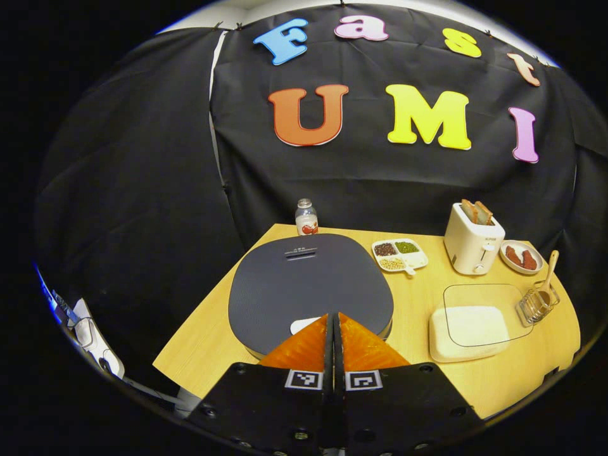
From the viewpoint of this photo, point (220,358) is 30 cm away.
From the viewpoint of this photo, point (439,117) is 49 cm away.
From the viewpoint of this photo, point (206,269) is 90 cm away.
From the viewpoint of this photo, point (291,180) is 79 cm away.
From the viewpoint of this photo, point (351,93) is 56 cm away.
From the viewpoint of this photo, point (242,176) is 85 cm away.
